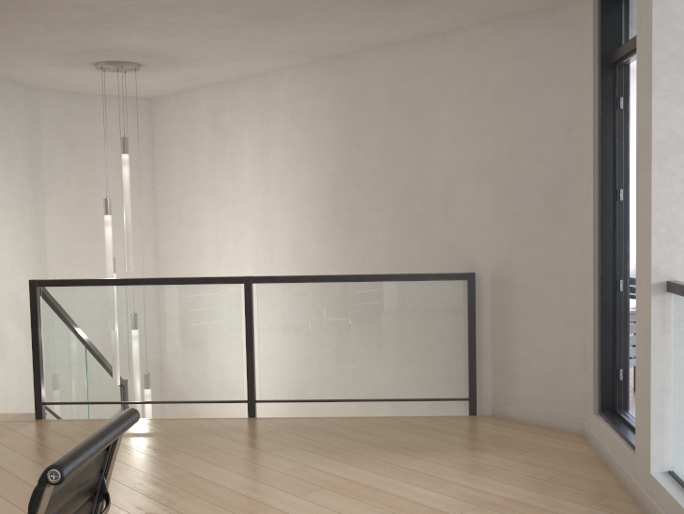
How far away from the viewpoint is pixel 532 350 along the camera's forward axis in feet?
18.1

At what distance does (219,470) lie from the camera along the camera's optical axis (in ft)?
15.5

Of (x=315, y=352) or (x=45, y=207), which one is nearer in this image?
(x=315, y=352)

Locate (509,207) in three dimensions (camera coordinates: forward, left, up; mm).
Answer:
(5589, -1127, 335)

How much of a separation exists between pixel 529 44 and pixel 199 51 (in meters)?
2.58

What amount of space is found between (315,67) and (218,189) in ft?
6.02

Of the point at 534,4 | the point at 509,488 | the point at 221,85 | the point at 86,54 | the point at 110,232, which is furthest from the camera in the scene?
the point at 221,85

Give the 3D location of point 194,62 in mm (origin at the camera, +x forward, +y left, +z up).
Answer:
(6982, 1224, 1616)

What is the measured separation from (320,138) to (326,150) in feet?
0.44

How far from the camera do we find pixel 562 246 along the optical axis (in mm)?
5284

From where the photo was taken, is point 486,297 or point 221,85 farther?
point 221,85

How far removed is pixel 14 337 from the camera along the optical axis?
304 inches

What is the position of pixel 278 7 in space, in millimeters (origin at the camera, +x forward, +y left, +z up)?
(5154, 392, 1530)

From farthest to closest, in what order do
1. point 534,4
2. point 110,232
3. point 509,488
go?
point 110,232, point 534,4, point 509,488

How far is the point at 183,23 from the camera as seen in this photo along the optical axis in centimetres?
556

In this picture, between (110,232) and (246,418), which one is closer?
(246,418)

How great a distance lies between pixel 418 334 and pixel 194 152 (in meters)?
3.77

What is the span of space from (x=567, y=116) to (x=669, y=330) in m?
1.87

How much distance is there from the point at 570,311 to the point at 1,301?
5.00 m

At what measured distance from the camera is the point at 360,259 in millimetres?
6736

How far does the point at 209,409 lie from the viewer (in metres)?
8.60

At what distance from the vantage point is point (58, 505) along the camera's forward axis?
5.61ft

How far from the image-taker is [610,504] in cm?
400
